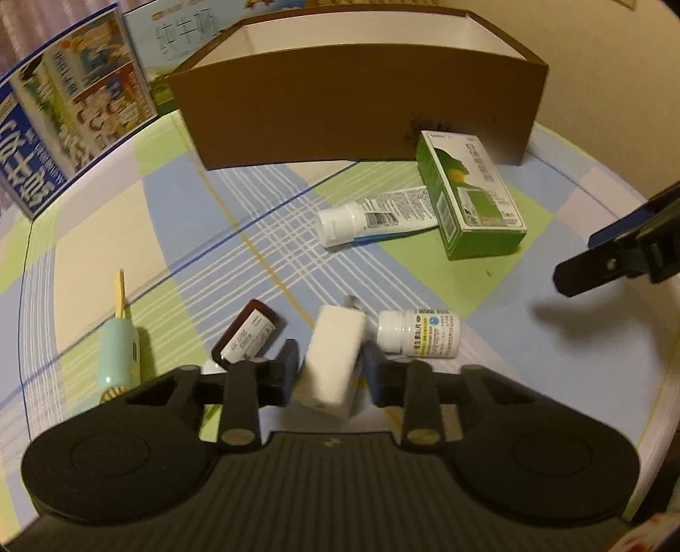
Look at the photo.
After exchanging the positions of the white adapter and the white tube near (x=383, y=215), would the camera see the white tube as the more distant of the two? No
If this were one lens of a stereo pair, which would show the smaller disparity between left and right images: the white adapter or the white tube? The white tube
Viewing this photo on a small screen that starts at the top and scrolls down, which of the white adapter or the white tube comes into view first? The white tube
